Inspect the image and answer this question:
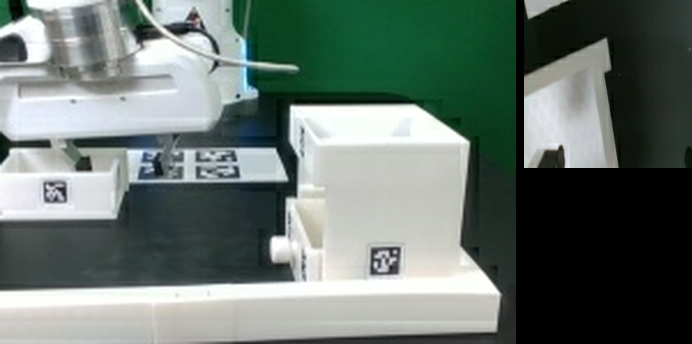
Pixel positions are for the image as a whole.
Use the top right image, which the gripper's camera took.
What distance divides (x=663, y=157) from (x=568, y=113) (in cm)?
7.6

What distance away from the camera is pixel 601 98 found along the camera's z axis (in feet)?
0.208

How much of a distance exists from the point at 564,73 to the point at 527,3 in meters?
0.059

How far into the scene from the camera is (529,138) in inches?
4.15

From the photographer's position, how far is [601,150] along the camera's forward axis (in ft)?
0.357

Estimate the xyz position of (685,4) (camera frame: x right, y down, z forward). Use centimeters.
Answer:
(5.7, -3.3, 10.4)

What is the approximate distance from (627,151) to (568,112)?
0.156 feet

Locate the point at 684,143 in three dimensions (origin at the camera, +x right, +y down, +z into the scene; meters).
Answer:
(0.061, 0.027, 0.114)

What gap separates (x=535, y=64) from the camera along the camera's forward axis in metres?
0.102

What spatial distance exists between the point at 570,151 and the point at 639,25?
7.2 centimetres

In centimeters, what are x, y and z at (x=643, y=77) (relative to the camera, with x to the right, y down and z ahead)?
(2.6, -0.3, 10.7)

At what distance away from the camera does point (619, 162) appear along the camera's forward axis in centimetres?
11.1

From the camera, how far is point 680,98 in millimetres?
110

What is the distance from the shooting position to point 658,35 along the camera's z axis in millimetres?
105

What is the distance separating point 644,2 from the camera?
0.102 meters

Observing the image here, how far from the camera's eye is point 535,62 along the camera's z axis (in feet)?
0.336

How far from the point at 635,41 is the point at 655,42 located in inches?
0.60
